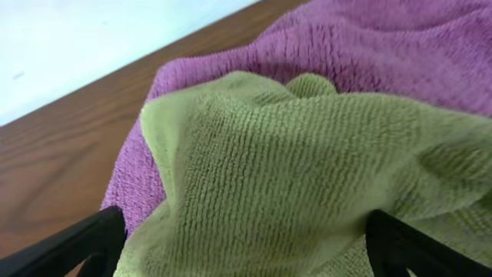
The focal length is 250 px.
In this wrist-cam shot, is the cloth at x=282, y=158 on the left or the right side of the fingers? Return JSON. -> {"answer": "right"}
